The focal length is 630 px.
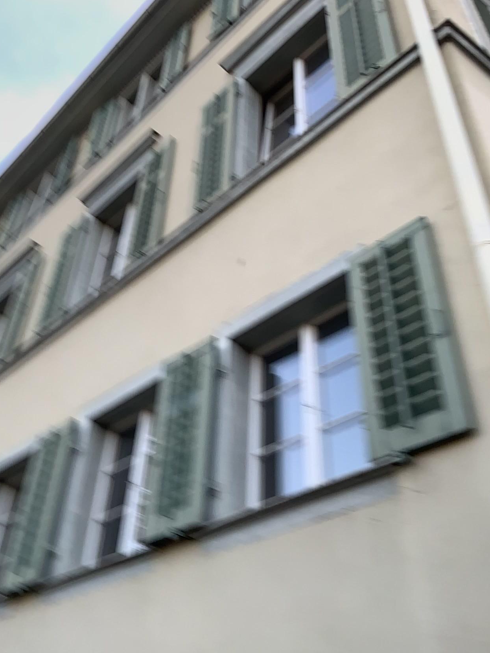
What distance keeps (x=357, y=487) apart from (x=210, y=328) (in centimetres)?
185

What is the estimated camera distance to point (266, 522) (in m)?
3.01

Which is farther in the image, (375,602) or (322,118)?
(322,118)

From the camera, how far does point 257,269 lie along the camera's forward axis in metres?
4.20

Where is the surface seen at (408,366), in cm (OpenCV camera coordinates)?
(70, 17, 274)

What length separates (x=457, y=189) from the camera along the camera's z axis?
2.95 meters

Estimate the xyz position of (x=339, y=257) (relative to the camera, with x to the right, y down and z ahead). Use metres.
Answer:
(0.54, -0.40, 3.59)

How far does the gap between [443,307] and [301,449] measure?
3.69 feet

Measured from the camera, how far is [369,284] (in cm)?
322

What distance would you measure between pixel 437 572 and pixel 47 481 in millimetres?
3252

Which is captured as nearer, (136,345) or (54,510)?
(54,510)

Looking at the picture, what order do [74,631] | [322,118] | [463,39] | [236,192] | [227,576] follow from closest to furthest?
[227,576] < [74,631] < [463,39] < [322,118] < [236,192]

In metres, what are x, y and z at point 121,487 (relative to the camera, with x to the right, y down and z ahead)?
(-0.88, 1.15, 4.52)

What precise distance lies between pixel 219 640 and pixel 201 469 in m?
0.87

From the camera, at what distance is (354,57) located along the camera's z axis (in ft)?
15.2

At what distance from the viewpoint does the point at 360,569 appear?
2524mm

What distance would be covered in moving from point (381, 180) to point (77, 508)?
303cm

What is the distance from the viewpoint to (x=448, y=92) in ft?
11.3

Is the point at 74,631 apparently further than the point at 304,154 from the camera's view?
No

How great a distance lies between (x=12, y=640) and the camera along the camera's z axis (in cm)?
422

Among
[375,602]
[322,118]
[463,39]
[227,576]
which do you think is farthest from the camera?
[322,118]

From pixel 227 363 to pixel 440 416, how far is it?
1.59m

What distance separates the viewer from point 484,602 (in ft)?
6.94
